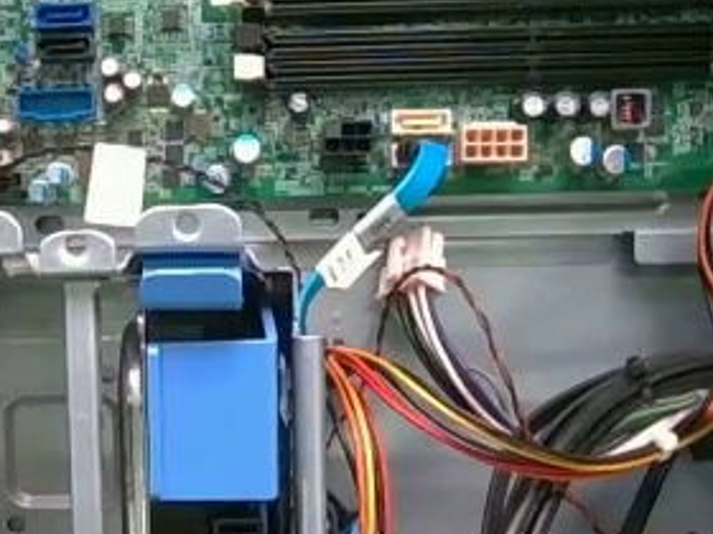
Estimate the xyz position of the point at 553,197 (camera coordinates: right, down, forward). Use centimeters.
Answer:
(5.7, -2.0, 31.9)

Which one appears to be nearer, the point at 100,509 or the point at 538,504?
the point at 100,509

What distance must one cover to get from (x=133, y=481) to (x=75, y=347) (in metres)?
0.03

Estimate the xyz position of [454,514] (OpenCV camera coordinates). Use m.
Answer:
(0.030, 0.078, 0.321)

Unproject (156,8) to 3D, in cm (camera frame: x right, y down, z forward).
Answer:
(-5.9, -7.6, 29.8)

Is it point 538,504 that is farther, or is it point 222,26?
point 222,26

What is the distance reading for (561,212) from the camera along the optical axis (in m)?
0.32

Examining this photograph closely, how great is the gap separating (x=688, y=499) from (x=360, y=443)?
0.419ft

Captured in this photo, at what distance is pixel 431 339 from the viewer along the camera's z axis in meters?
0.29

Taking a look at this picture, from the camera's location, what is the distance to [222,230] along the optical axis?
159 millimetres

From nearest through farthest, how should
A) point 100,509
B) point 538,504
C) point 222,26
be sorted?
1. point 100,509
2. point 538,504
3. point 222,26

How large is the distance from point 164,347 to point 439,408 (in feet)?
0.39

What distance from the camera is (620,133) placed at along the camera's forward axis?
31.5 centimetres

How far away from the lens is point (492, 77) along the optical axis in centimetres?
30.5

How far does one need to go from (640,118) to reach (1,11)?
188 mm

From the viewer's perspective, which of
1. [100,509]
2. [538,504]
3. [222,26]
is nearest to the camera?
[100,509]

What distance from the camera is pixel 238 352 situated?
162 millimetres

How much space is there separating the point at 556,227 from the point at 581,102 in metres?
0.04

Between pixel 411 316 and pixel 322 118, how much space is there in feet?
0.21

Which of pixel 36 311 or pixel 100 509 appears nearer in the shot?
pixel 100 509

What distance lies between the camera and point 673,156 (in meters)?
0.32

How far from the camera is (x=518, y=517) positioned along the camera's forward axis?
0.869 ft

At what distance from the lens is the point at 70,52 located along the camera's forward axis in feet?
0.96
